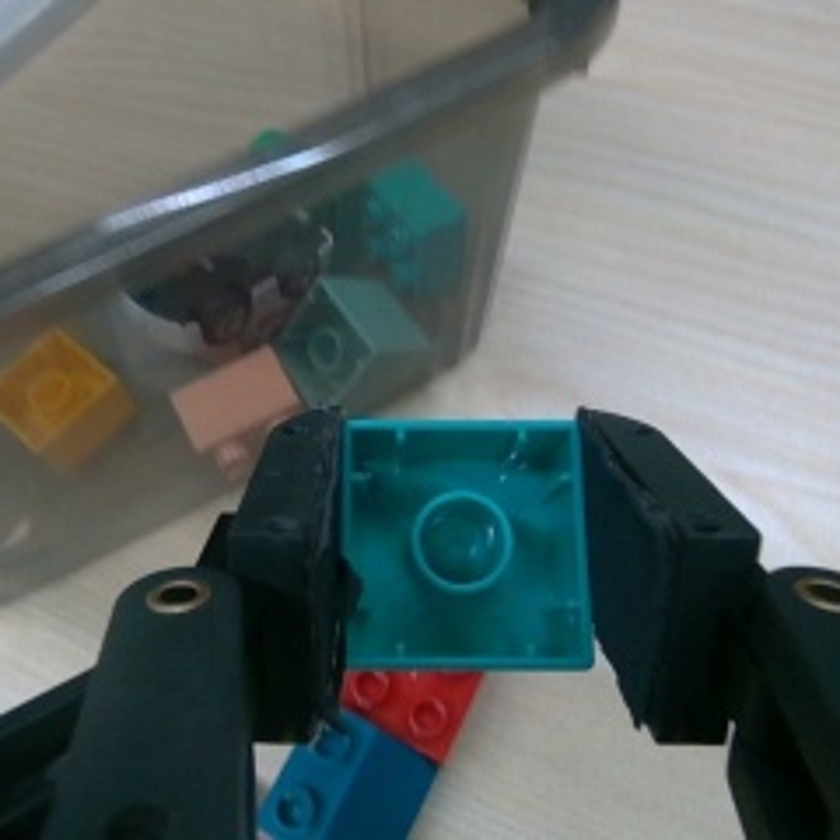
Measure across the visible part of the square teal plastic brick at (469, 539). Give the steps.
True size ≈ 3.0 cm
Endpoints: (469, 421), (469, 666)
Apparent size = 666 - 421 = 245 px
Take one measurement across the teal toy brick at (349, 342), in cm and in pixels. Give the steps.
True size ≈ 3.5 cm
Endpoints: (290, 379), (404, 310)
Apparent size = √((404 - 290)² + (379 - 310)²) = 133 px
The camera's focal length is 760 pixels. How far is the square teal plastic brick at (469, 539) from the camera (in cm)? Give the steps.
Distance from the camera = focal length · true size / apparent size = 760 · 3.0 / 245 = 9.3 cm
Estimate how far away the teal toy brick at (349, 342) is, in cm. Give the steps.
Distance from the camera = focal length · true size / apparent size = 760 · 3.5 / 133 = 20.0 cm
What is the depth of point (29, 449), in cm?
16.4
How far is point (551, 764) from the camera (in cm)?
19.8
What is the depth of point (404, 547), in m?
0.096
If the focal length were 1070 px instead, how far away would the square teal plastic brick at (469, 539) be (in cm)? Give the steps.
Distance from the camera = focal length · true size / apparent size = 1070 · 3.0 / 245 = 13.1 cm
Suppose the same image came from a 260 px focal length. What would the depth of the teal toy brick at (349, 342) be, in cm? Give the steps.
Distance from the camera = focal length · true size / apparent size = 260 · 3.5 / 133 = 6.8 cm
